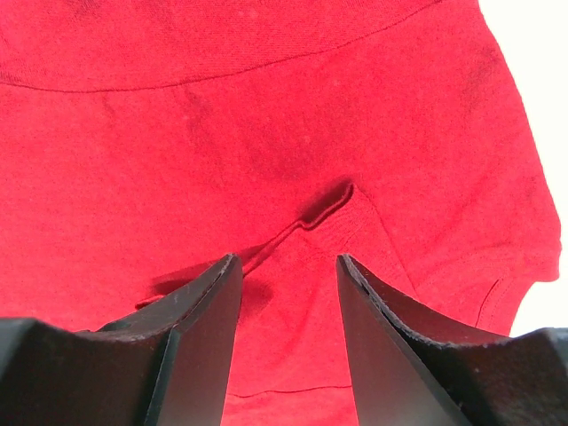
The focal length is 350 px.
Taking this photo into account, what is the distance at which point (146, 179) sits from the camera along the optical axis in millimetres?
179

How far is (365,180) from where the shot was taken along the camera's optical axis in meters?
0.183

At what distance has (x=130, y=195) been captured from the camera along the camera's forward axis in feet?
0.603

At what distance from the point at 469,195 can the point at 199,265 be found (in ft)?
0.525

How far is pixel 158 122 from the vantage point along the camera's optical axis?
16.3cm

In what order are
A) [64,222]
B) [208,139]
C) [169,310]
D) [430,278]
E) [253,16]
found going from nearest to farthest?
[169,310] → [253,16] → [208,139] → [64,222] → [430,278]

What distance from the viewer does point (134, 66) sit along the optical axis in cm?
14.9

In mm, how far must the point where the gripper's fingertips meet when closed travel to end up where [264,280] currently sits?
71

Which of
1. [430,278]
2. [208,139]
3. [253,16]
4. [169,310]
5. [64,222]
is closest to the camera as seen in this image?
[169,310]

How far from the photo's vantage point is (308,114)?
0.536 feet

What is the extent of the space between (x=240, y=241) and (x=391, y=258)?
90 millimetres

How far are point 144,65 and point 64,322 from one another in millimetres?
185

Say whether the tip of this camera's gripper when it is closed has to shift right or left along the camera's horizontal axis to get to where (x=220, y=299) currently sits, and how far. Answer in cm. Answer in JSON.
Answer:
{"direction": "left", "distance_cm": 2.0}

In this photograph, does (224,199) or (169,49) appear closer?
(169,49)

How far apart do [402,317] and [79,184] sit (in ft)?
0.567

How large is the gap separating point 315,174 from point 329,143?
18 millimetres

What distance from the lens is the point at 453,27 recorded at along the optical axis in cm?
14.5

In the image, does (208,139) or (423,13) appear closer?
(423,13)

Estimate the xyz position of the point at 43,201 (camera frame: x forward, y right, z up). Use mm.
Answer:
(184, -132, 9)

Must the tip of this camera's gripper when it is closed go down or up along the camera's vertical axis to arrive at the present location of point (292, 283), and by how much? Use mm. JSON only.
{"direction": "down", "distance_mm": 23}

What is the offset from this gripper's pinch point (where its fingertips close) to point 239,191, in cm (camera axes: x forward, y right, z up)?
(3.5, -2.6, 3.2)

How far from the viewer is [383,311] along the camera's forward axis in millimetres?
83

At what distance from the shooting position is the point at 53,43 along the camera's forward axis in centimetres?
14.4

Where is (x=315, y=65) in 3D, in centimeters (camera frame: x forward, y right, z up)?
(15.1, 1.1, 6.7)

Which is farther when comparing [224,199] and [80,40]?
[224,199]

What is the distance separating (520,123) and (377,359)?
0.491 ft

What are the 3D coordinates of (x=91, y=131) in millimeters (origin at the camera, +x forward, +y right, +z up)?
(164, -95, 41)
